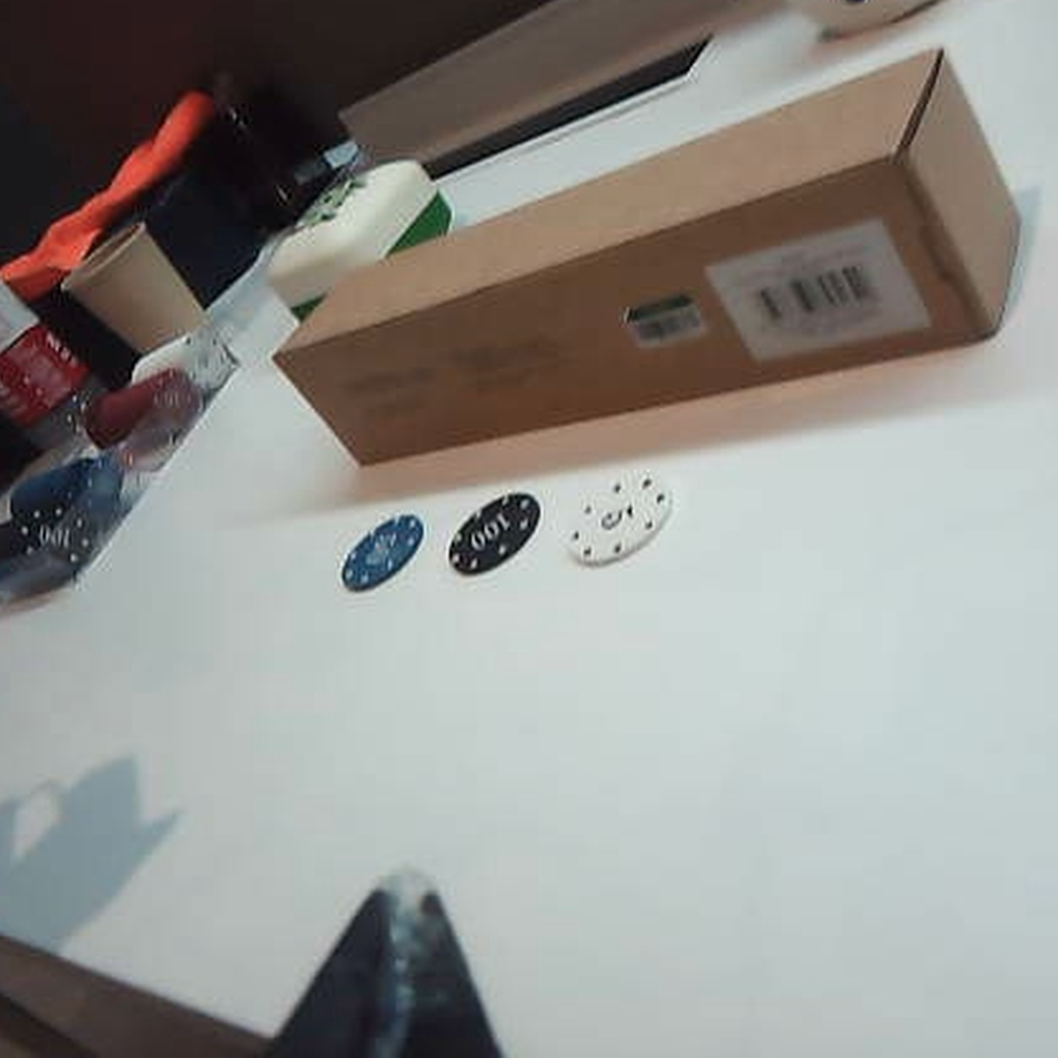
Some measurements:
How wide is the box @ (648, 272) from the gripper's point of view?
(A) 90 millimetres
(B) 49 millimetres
A
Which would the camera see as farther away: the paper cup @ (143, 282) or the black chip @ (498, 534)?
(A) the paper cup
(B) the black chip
A
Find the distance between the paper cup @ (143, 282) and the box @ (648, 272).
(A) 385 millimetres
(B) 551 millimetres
B
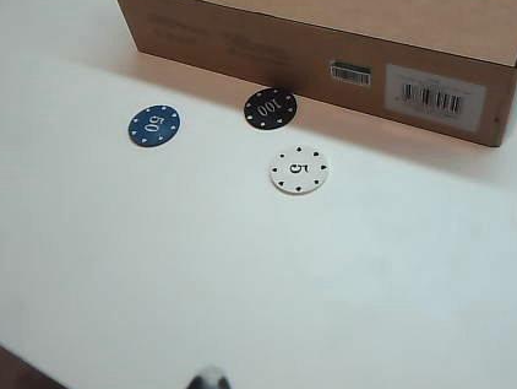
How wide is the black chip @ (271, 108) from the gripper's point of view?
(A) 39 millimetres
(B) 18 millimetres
A
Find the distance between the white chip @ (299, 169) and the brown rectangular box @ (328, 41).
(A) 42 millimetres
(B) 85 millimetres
B
